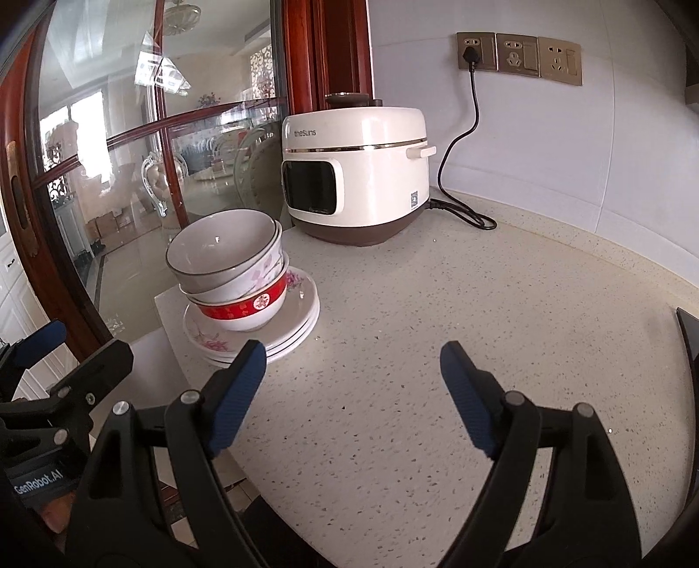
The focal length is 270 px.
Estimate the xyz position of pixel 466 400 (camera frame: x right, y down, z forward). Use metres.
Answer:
(0.039, 0.042, 0.078)

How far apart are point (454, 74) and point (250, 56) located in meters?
0.446

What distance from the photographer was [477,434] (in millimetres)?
66

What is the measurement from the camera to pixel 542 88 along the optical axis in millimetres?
294

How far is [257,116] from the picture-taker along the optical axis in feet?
1.687

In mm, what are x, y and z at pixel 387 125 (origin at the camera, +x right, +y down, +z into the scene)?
(50, -209, 328)

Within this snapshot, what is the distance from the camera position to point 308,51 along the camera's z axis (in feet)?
1.528

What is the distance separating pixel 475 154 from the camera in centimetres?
46.3

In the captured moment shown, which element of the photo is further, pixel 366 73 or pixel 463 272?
pixel 366 73

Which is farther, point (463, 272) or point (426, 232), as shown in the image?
point (426, 232)

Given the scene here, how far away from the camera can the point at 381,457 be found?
164 millimetres

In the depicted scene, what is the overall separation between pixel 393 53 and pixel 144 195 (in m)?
0.624

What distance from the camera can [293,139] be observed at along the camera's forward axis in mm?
358

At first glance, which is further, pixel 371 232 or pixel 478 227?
pixel 478 227

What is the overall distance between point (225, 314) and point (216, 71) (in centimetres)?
53.8

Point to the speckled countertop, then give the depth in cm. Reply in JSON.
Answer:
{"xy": [437, 306], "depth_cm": 30.0}

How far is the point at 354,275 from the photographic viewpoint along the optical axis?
36.2 cm

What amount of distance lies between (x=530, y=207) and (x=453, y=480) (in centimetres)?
49.1
